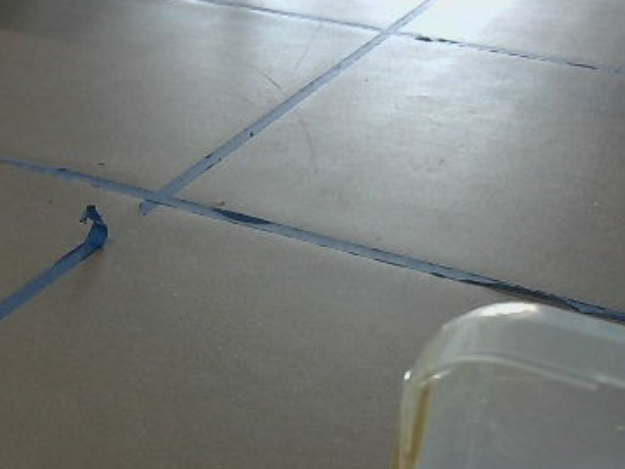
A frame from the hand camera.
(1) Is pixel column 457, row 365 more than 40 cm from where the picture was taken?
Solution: No.
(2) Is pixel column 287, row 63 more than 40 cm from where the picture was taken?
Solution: Yes.
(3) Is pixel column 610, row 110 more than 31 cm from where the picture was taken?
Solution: Yes.
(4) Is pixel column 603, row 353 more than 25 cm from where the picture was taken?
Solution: No.
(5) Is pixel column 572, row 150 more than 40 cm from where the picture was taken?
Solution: Yes.
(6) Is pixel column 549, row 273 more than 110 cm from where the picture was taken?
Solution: No.
